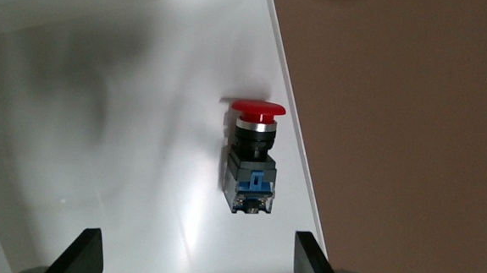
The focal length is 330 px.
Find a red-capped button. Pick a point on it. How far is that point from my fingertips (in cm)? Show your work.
Where the fingertips would meet: pixel (201, 238), depth ≈ 16.4 cm
Red-capped button: pixel (259, 111), depth ≈ 22.4 cm
Ahead = object depth - fingertip depth = 22.4 - 16.4 = 6.0 cm
Right of the fingertips ≈ 3.6 cm
Down from the fingertips ≈ -6.5 cm
Distance = √(ahead² + right² + down²) = √(6.0² + 3.6² + (-6.5)²) = 9.6 cm
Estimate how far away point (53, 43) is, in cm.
23.2
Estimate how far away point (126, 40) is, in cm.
24.0
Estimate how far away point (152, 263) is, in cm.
26.2
